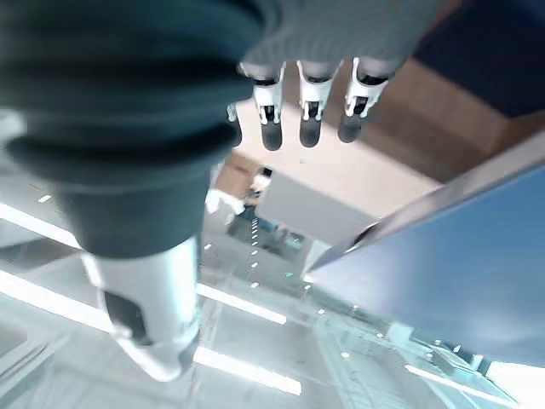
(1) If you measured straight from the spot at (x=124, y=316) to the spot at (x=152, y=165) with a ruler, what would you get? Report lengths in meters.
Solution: 0.081 m
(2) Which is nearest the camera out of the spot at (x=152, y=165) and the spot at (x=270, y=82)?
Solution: The spot at (x=152, y=165)
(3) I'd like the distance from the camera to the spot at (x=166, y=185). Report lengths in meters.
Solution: 0.069 m
